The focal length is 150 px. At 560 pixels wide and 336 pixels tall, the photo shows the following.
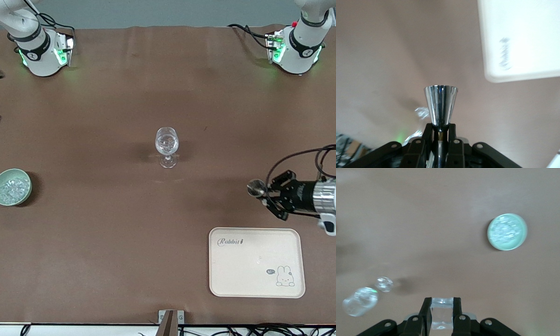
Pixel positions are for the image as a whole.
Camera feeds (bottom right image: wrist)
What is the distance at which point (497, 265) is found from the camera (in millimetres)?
629

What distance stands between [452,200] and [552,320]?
670mm

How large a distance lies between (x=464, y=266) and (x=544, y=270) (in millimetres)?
330

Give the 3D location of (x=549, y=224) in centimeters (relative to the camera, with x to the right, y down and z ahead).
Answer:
(40.1, -10.7, 58.4)

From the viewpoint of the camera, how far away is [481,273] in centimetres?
64.0

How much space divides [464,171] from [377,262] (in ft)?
1.702

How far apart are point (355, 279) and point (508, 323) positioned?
0.711 metres

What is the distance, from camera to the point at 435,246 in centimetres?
63.8

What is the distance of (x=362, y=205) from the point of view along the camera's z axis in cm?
63.5

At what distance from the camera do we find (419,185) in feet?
1.973

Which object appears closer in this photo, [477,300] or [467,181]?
[467,181]

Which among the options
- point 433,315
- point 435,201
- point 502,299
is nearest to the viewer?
point 433,315

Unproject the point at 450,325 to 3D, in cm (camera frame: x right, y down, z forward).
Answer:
(0.3, 7.1, 14.7)

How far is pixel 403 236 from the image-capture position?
2.106 ft

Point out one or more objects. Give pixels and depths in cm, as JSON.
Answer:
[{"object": "ice cube", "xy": [441, 315], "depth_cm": 15.0}]

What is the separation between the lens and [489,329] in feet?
0.331

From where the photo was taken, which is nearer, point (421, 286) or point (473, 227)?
point (473, 227)

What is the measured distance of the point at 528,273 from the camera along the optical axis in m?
0.623
